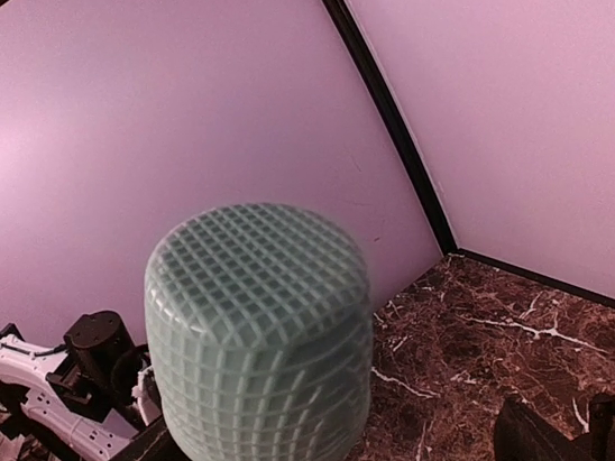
**Question:** the microphone less than 0.03 m from the end effector fingertips
A) No
B) Yes
**Answer:** A

